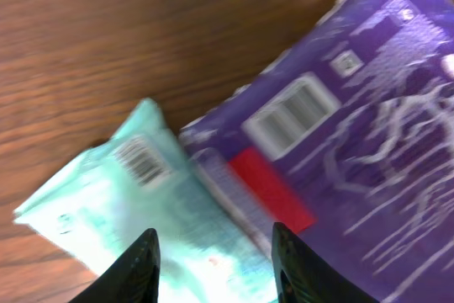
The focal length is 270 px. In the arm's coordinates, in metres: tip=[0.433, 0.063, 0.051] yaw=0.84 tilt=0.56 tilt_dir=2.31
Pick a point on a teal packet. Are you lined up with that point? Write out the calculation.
Teal packet: at (128, 188)
Going straight down, the gripper lands at: (204, 234)
Offset right in the picture ~ -0.036 m
Offset up in the picture ~ 0.021 m
Picture right, in the arm's axes = (cos(yaw), sin(yaw)) = (cos(0.84), sin(0.84)) = (0.667, 0.745)
Picture up, in the arm's axes = (-sin(yaw), cos(yaw)) = (-0.745, 0.667)
Move = offset right * picture right + offset up * picture up = -0.036 * (0.667, 0.745) + 0.021 * (-0.745, 0.667) = (-0.040, -0.013) m
New position = tip + move = (0.433, 0.063) + (-0.040, -0.013) = (0.393, 0.050) m
Length of the move = sqrt((-0.040)**2 + (-0.013)**2) = 0.042 m
Lined up (within 0.02 m)? 0.042 >= 0.02, so no
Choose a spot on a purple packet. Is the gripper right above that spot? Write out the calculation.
Purple packet: at (335, 152)
Going straight down, the gripper lands at: (204, 234)
Offset right in the picture ~ 0.052 m
Offset up in the picture ~ 0.035 m
Picture right, in the arm's axes = (cos(yaw), sin(yaw)) = (cos(0.84), sin(0.84)) = (0.667, 0.745)
Picture up, in the arm's axes = (-sin(yaw), cos(yaw)) = (-0.745, 0.667)
Move = offset right * picture right + offset up * picture up = 0.052 * (0.667, 0.745) + 0.035 * (-0.745, 0.667) = (0.009, 0.062) m
New position = tip + move = (0.433, 0.063) + (0.009, 0.062) = (0.442, 0.125) m
Length of the move = sqrt(0.009**2 + 0.062**2) = 0.063 m
Lined up (within 0.02 m)? 0.063 >= 0.02, so no
